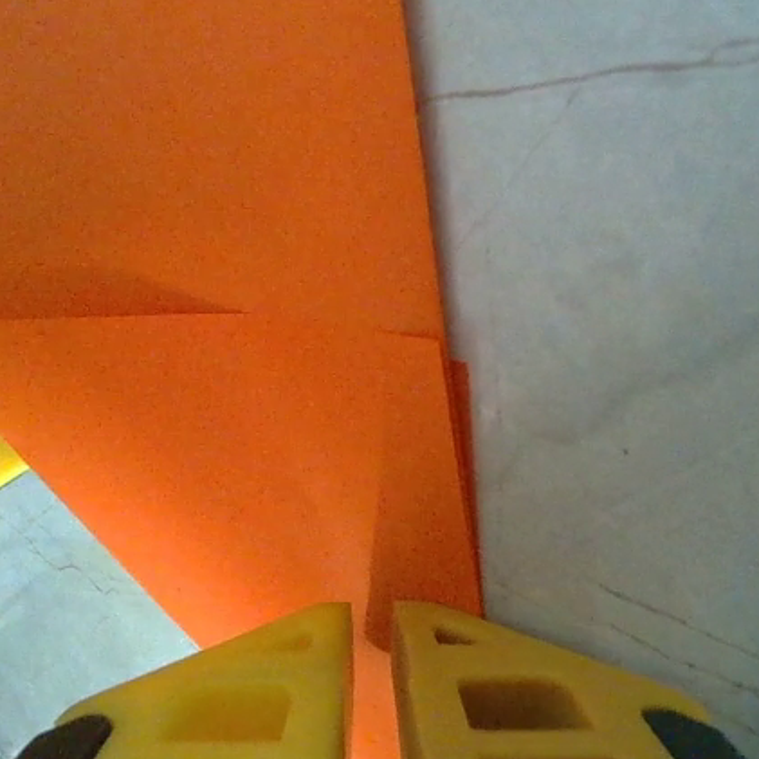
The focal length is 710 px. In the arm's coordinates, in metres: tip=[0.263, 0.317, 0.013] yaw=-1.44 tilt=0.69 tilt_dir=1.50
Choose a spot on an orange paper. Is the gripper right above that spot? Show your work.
Orange paper: at (161, 253)
Going straight down, the gripper lands at: (375, 639)
Error right in the picture ≈ -0.034 m
Error up in the picture ≈ 0.048 m
Picture right, in the arm's axes = (cos(yaw), sin(yaw)) = (cos(-1.44), sin(-1.44)) = (0.130, -0.991)
Picture up, in the arm's axes = (-sin(yaw), cos(yaw)) = (0.991, 0.130)
Move = error right · picture right + error up · picture up = -0.034 · (0.130, -0.991) + 0.048 · (0.991, 0.130) = (0.043, 0.040) m
Target = tip + move = (0.263, 0.317) + (0.043, 0.040) = (0.306, 0.357) m
Length of the move = √(0.043² + 0.040²) = 0.059 m
Lined up (within 0.02 m)? 0.059 ≥ 0.02, so no
